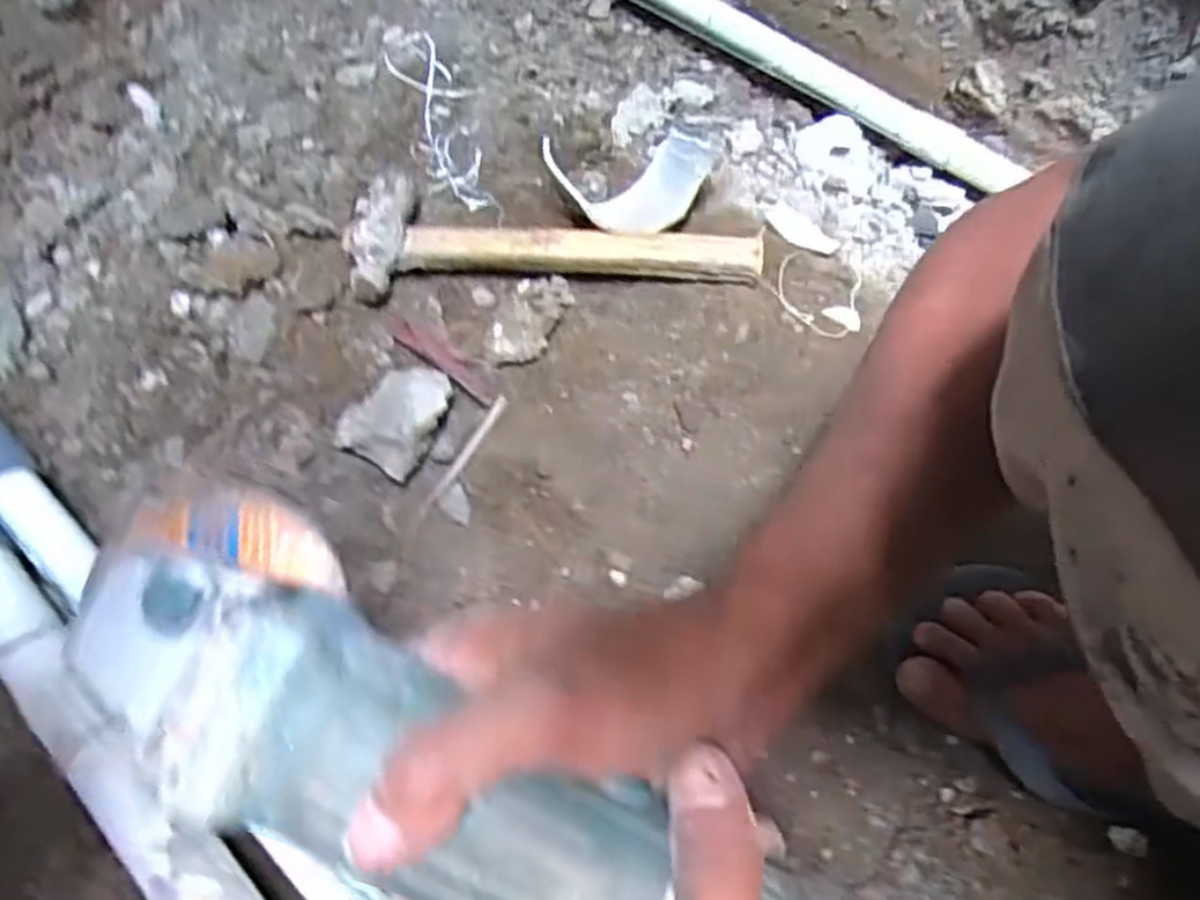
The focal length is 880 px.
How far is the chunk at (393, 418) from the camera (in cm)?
62.5
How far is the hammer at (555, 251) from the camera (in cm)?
67.2
